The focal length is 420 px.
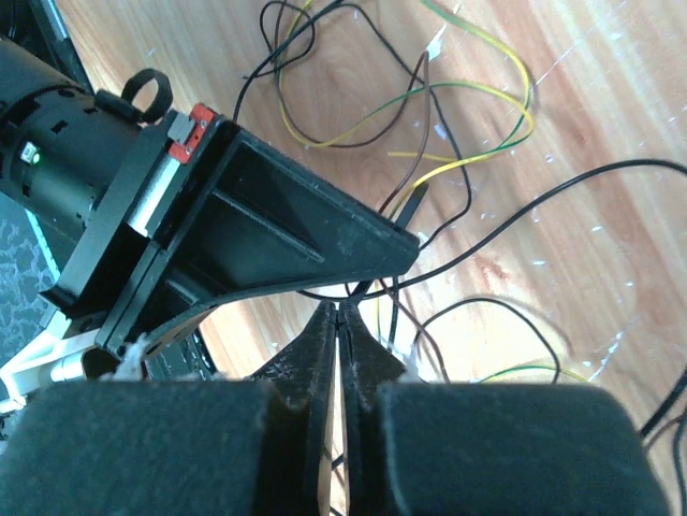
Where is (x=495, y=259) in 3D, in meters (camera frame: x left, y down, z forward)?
(-0.080, 0.002, 0.216)

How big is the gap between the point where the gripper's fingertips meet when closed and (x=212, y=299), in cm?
4.5

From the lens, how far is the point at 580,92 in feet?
0.624

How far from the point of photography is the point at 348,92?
0.235 m

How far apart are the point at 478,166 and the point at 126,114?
0.165 m

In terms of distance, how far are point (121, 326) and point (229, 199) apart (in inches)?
2.59

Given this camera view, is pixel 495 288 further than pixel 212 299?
Yes

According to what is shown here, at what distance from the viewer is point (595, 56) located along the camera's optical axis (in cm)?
18.6

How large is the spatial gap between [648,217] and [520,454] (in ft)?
0.667

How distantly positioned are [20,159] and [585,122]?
0.784 ft

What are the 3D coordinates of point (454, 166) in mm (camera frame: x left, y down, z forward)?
(-58, -45, 213)

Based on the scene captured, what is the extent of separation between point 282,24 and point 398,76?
0.080 meters

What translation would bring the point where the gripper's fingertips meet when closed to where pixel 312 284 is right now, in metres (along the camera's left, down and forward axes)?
(0.004, -0.008, 0.014)

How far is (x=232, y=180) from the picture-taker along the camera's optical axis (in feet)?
0.514

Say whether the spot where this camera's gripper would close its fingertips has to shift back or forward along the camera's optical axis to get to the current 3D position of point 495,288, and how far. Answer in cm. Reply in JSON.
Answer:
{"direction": "forward", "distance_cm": 6.9}

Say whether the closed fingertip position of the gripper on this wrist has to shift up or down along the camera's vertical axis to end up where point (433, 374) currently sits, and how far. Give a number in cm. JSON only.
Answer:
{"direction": "down", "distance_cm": 4.9}

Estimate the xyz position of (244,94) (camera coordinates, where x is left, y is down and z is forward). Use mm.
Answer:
(60, -101, 260)

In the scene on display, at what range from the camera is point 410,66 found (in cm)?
21.9

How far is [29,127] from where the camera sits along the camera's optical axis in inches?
6.21

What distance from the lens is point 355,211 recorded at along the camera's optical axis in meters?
0.157

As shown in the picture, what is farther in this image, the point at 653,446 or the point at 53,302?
the point at 653,446

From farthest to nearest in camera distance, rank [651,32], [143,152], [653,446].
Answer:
[653,446] → [651,32] → [143,152]

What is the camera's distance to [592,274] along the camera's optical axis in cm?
19.9

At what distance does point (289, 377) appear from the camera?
0.262 feet

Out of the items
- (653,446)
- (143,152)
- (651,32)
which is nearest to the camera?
(143,152)

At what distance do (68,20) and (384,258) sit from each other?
1.074ft

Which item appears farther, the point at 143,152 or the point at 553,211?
the point at 553,211
